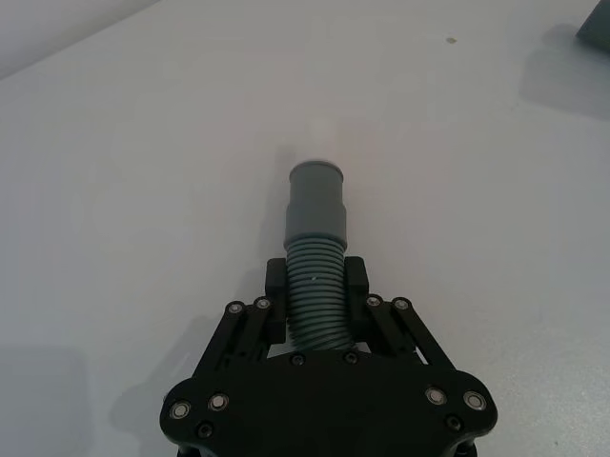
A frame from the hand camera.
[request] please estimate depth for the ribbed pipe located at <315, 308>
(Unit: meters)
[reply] It's about 0.152 m away.
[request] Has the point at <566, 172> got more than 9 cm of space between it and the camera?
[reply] Yes
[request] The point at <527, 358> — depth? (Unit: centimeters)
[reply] Approximately 15.6 cm.
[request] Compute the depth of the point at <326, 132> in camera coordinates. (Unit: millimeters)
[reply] Looks like 218 mm.
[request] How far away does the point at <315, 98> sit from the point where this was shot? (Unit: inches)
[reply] Looks like 9.1 in.
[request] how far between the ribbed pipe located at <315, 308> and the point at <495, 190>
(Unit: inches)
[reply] It comes to 4.6 in.
